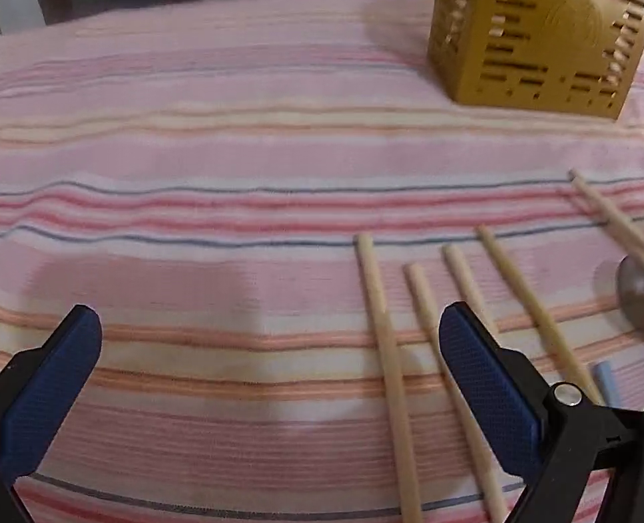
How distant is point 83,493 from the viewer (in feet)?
0.344

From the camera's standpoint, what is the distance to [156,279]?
155 mm

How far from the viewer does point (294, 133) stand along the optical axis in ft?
0.690

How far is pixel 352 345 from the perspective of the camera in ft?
0.480

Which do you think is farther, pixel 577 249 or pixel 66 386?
pixel 577 249

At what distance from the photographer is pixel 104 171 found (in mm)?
186

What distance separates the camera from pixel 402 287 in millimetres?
161

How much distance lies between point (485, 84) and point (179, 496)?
10.45 inches

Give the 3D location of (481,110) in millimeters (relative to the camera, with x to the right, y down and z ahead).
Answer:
(106, -93, 239)

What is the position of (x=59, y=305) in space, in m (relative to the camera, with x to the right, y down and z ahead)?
(-0.105, 0.022, 0.143)

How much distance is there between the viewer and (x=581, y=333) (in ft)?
0.487

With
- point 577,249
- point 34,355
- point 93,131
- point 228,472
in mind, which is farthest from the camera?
point 93,131

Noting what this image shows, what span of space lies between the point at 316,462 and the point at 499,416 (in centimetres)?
6.5

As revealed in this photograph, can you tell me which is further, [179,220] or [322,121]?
[322,121]

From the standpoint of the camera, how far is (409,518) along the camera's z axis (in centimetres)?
11.0

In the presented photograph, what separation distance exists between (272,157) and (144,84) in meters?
0.118

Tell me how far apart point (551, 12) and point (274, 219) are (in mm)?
205
